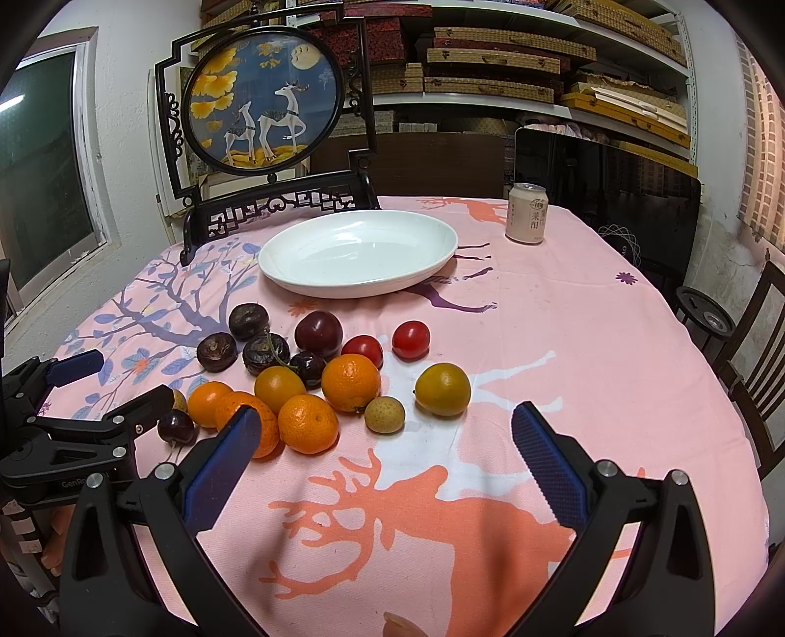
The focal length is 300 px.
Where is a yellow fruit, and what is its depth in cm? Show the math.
Location: (442, 390)
Edge pixels: (415, 389), (470, 389)
Span in the image = 470 - 415 = 55 px
Physical span ≈ 3.6 cm
Distance = focal length · physical span / span in the image = 300 · 3.6 / 55 = 19.6 cm
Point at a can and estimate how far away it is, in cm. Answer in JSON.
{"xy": [527, 207], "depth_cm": 40.0}
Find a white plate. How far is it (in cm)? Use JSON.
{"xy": [355, 253], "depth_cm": 41.4}
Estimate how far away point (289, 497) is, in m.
0.154
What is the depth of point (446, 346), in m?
0.259
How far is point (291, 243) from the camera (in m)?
0.424
